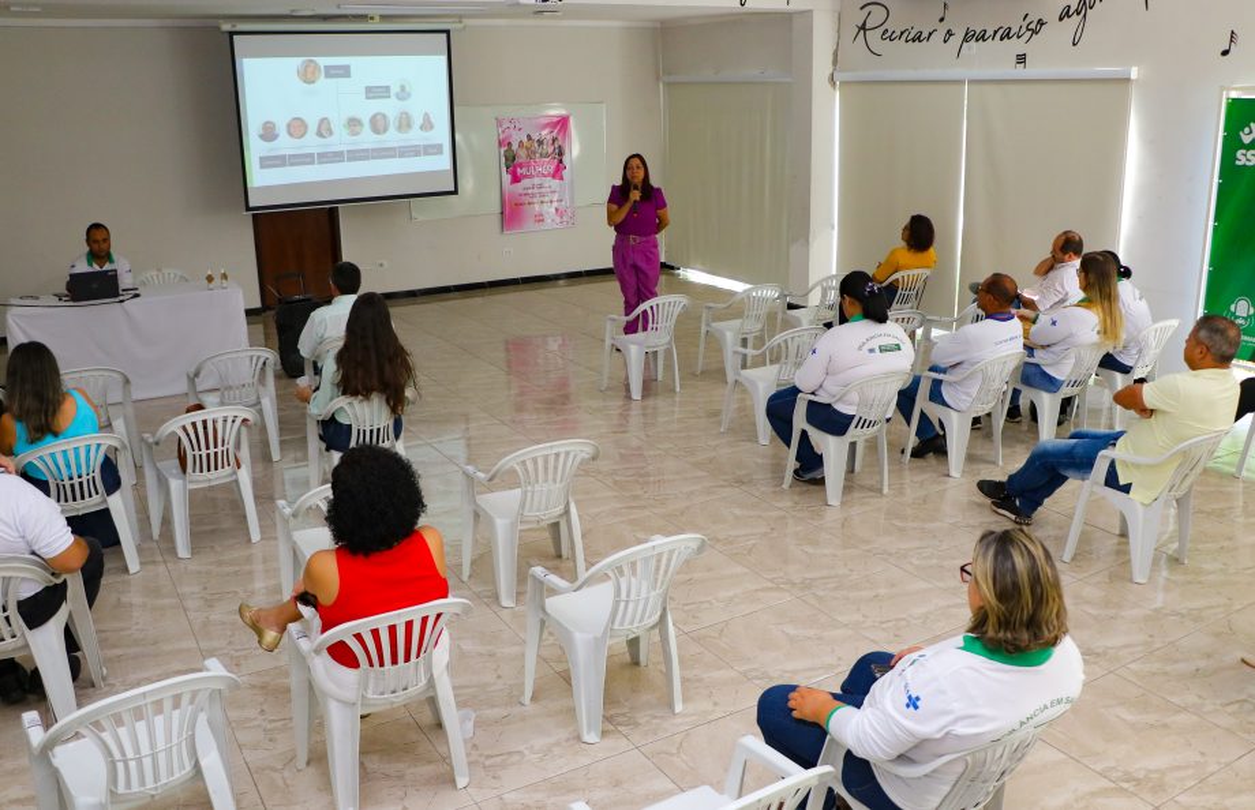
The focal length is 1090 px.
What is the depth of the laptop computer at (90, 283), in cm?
739.5
